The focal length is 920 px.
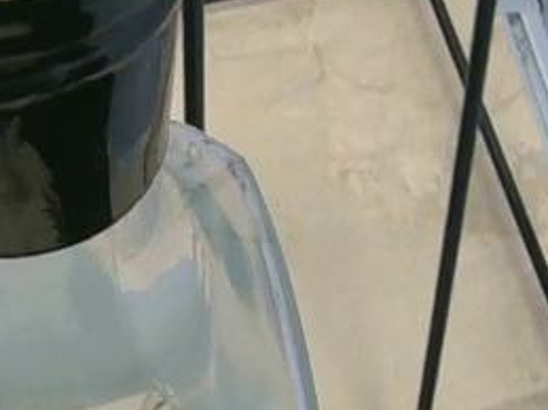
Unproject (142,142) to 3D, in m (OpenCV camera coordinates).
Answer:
(-0.012, -0.006, 0.081)

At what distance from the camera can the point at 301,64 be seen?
391mm

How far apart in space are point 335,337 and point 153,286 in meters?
0.266

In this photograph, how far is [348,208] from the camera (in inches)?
14.89

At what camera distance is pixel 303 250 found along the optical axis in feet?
1.196

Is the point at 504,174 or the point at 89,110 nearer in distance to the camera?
the point at 89,110

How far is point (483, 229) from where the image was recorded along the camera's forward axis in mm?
399

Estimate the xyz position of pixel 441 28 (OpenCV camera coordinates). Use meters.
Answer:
(0.070, -0.077, 0.424)

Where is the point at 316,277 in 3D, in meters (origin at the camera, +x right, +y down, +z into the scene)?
(0.015, 0.028, 0.363)

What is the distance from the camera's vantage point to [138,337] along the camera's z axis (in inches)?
3.83

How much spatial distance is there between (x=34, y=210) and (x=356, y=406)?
11.38 inches

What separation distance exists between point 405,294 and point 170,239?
0.282m

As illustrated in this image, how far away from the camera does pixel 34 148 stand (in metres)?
0.072

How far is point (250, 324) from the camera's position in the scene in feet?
0.347

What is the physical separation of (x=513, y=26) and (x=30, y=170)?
418mm

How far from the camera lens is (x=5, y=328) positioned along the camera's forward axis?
0.300ft

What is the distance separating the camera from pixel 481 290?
39.0cm

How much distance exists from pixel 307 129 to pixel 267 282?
27.7 cm
